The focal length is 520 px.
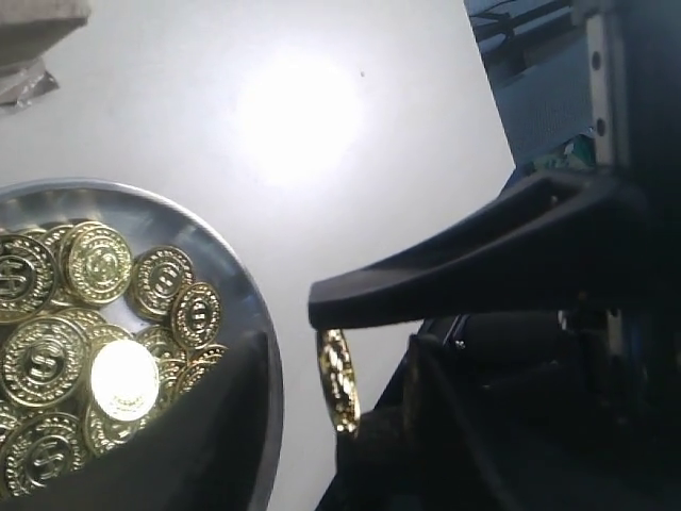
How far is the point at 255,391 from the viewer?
10.2cm

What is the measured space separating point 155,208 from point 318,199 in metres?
0.154

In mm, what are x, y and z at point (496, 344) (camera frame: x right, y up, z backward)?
(126, -90, -421)

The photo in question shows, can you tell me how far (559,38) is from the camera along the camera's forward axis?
5.431ft

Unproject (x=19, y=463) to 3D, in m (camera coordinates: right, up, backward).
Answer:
(-0.116, -0.084, -0.191)

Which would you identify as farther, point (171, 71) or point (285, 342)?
point (285, 342)

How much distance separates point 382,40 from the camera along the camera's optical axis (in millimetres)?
531

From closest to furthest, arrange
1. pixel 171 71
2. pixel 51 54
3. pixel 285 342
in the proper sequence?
pixel 51 54 < pixel 171 71 < pixel 285 342

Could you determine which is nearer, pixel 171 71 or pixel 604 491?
pixel 604 491

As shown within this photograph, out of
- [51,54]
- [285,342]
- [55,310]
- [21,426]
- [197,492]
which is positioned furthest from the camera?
[285,342]

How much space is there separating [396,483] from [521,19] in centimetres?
182.4

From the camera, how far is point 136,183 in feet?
0.866

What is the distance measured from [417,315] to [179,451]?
0.077 meters

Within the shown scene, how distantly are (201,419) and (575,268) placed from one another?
0.092 m

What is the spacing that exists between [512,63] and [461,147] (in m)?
1.281

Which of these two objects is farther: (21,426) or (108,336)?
(108,336)

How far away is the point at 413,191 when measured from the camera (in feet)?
1.713

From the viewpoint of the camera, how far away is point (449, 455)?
0.085m

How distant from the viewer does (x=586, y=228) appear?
12.4cm

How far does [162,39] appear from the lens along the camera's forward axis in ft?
0.967

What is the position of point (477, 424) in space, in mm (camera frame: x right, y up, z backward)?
(21, -29, -80)

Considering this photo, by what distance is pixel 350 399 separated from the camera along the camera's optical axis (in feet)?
0.486
